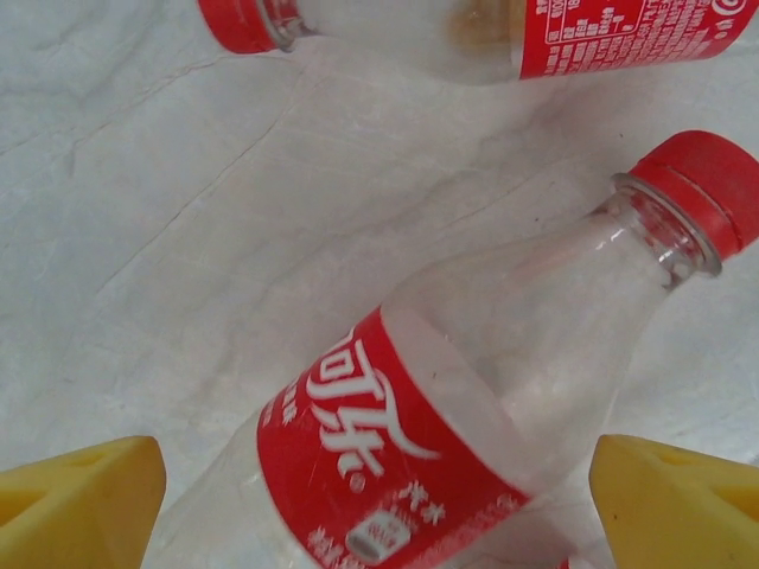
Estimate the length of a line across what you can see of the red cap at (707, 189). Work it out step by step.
Actual span ≈ 1.7 cm
Edges: (685, 214), (744, 150)
Apparent span = √((744 − 685)² + (214 − 150)²) = 87 px
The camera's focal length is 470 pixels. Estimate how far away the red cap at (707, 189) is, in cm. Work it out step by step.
Distance = focal length × actual span ÷ apparent span = 470 × 1.7 ÷ 87 = 9.2 cm
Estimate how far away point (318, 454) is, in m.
0.101
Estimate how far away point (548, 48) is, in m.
0.105
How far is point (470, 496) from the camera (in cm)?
9.4
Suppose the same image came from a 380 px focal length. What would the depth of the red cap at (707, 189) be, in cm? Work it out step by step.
Distance = focal length × actual span ÷ apparent span = 380 × 1.7 ÷ 87 = 7.4 cm
